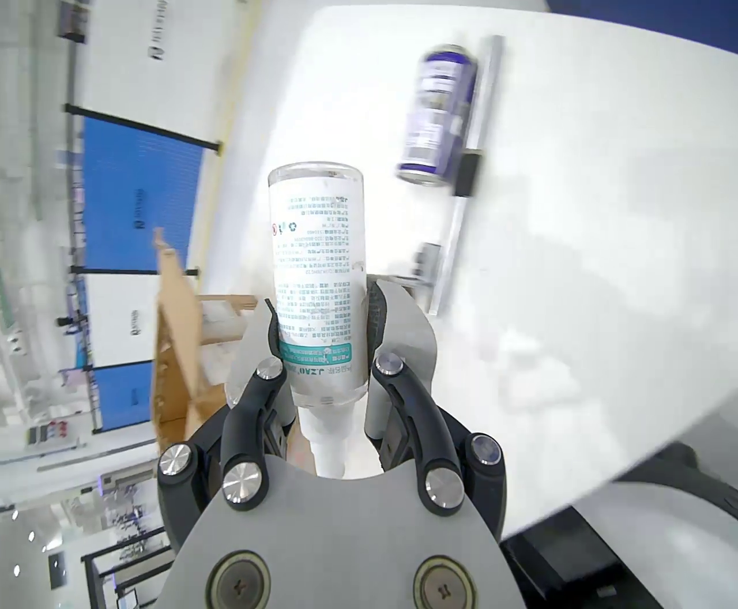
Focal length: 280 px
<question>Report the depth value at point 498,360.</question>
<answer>~8.3 in</answer>
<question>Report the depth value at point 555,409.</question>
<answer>~7.1 in</answer>
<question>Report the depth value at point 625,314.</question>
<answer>~6.0 in</answer>
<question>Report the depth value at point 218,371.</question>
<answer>~13.3 in</answer>
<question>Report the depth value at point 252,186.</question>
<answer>~82.1 in</answer>
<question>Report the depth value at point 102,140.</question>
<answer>~83.3 in</answer>
